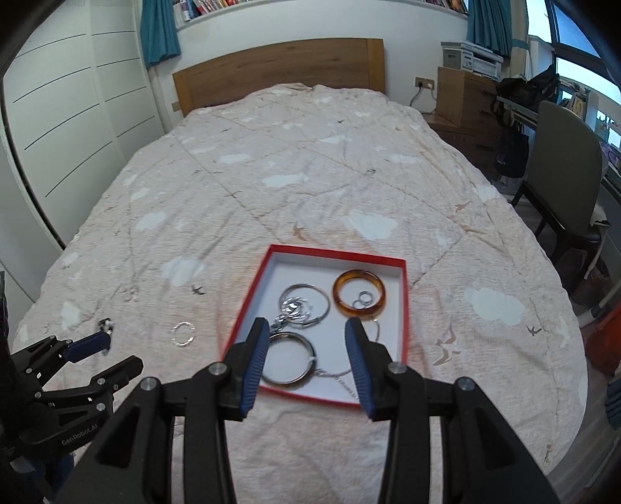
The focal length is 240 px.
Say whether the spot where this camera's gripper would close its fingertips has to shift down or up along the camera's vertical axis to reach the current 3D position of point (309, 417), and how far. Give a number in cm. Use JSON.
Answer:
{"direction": "down", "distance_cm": 13.5}

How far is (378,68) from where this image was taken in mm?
1213

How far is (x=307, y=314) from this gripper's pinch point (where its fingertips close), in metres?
0.192

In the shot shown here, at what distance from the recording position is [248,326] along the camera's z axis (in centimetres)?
30.5

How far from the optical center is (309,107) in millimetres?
1018

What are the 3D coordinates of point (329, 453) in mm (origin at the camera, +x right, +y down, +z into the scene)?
(24, 202, 189)

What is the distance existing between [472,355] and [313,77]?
1.775 metres

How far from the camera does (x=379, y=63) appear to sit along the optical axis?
3.870 feet

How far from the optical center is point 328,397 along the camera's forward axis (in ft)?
0.800

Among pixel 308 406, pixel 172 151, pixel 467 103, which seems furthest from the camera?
pixel 467 103

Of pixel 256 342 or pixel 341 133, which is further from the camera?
pixel 341 133

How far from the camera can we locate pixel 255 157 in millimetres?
702

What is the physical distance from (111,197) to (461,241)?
3.855 feet

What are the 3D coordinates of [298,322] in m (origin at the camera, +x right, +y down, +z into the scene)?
(-0.011, 0.081, 0.309)

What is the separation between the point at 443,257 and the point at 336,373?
0.844 ft

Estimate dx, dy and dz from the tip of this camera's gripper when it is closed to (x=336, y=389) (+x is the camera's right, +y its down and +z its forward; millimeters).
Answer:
(33, 114, 119)

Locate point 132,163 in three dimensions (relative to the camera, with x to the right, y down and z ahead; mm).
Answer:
(-917, -511, 921)

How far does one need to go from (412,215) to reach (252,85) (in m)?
1.606

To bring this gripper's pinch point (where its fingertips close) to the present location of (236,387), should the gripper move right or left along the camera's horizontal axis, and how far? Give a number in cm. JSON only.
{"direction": "left", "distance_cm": 2.5}

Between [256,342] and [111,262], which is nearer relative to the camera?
[256,342]

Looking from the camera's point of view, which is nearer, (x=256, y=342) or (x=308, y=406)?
(x=256, y=342)

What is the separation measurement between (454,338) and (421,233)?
0.665 ft

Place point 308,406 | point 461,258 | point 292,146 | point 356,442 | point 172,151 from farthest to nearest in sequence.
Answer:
point 172,151 > point 292,146 > point 461,258 > point 308,406 > point 356,442

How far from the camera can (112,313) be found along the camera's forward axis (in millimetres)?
337

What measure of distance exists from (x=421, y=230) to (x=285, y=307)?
0.912 ft

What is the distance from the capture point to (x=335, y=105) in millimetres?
1004

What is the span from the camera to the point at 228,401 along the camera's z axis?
64 mm
